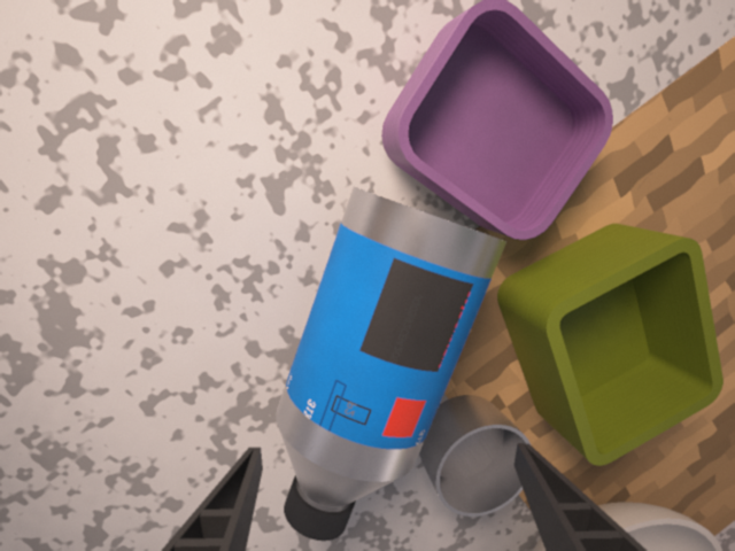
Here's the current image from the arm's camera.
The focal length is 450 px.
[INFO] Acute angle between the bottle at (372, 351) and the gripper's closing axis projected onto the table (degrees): 70
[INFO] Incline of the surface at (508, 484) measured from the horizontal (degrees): 89
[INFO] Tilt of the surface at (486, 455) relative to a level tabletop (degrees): 0
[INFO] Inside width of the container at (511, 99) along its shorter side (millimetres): 64
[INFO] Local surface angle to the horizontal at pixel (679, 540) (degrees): 55
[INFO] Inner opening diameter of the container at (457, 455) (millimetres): 49
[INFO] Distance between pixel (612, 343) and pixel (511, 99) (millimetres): 150
